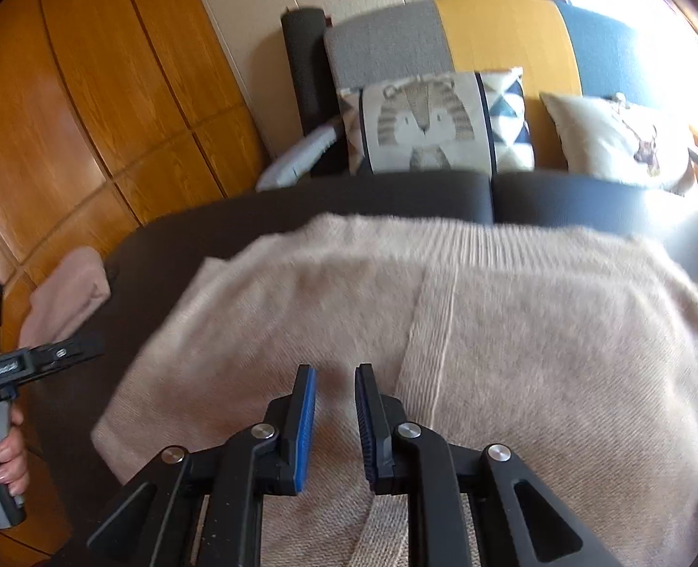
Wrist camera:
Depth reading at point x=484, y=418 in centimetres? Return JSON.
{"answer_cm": 10.1}
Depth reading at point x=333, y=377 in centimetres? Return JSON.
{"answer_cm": 13.4}
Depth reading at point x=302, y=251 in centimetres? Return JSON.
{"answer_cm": 22.1}
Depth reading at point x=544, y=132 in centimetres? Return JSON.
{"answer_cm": 57.7}
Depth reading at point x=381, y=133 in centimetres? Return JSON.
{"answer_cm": 69.6}
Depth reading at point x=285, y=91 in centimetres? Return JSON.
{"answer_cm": 107.8}
